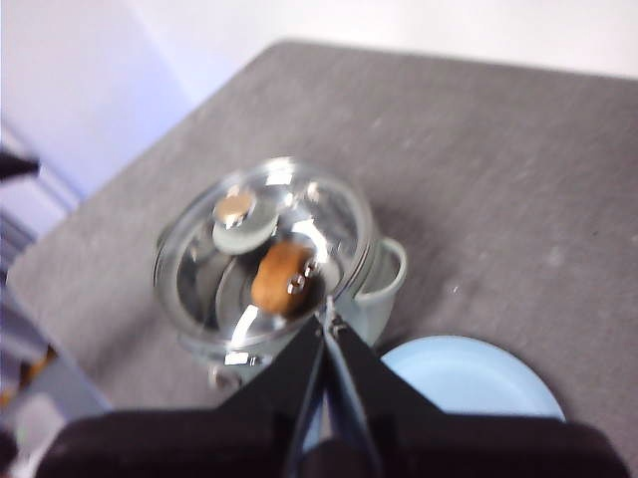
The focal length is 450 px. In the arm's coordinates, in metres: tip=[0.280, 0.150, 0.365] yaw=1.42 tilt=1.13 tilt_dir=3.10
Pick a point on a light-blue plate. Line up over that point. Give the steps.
Light-blue plate: at (466, 375)
Where the gripper would land: below the picture
Gap right in the picture ≈ 0.064 m
Gap up in the picture ≈ 0.132 m
Picture right, in the arm's axes = (cos(yaw), sin(yaw)) = (cos(1.42), sin(1.42)) = (0.150, 0.989)
Picture up, in the arm's axes = (-sin(yaw), cos(yaw)) = (-0.989, 0.150)
Move = gap right · picture right + gap up · picture up = 0.064 · (0.150, 0.989) + 0.132 · (-0.989, 0.150) = (-0.121, 0.083) m
New position = tip + move = (0.280, 0.150) + (-0.121, 0.083) = (0.159, 0.233) m
Distance to move = √((-0.121)² + 0.083²) = 0.147 m
Lined up to begin with (within 0.02 m)? 0.147 ≥ 0.02, so no
